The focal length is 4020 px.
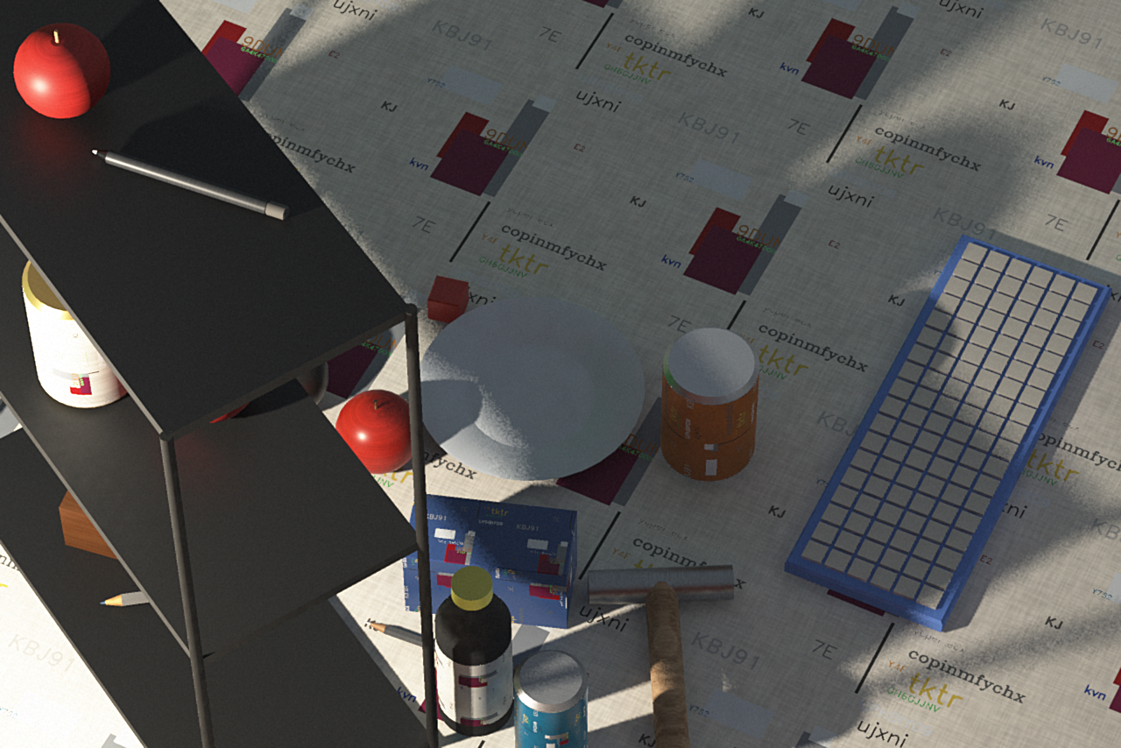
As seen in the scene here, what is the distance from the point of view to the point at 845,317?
3.229m

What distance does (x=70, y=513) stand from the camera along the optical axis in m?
3.048

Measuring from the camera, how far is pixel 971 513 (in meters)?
3.093

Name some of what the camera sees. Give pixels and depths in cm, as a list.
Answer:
- plate (531, 388): 318.2 cm
- bottle (474, 655): 290.4 cm

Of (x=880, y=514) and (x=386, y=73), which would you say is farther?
(x=386, y=73)

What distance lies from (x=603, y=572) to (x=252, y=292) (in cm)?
56.9

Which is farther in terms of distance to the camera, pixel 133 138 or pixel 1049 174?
pixel 1049 174

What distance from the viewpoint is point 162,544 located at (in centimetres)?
277.1

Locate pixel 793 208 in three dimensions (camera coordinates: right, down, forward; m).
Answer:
(0.191, -0.135, 3.296)

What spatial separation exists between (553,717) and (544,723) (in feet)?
0.036

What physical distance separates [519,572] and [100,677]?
32.5 cm

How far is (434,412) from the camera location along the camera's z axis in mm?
3156

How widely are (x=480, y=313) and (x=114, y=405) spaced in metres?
0.454

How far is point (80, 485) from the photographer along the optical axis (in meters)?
2.801

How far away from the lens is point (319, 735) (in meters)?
2.984

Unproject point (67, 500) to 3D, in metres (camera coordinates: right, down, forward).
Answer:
(-0.374, 0.096, 3.051)

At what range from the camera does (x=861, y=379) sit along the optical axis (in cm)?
319.1

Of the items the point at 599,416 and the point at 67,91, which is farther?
the point at 599,416
